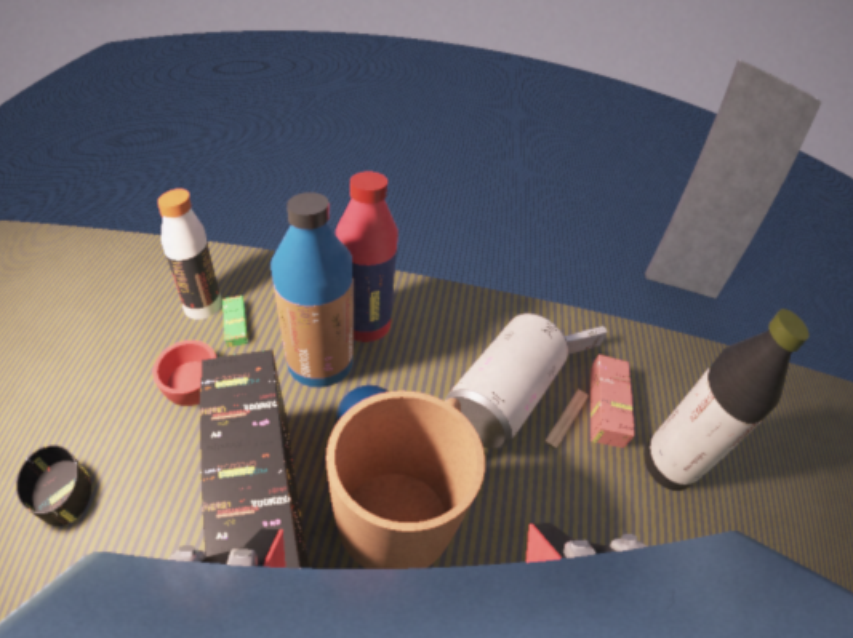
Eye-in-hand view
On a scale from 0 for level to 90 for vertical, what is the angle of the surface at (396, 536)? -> ~89 degrees
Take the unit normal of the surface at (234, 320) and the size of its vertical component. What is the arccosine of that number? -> ~1 degree
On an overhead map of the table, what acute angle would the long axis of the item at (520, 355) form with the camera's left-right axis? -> ~55 degrees
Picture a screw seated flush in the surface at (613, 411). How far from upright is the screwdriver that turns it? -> ~0 degrees
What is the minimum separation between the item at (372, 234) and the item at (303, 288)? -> ~0.9 centimetres
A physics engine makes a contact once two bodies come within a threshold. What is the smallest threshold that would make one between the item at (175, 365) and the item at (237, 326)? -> ~2.2 centimetres
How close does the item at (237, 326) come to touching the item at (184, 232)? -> ~0.5 centimetres
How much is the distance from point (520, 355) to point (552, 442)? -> ~8.9 centimetres
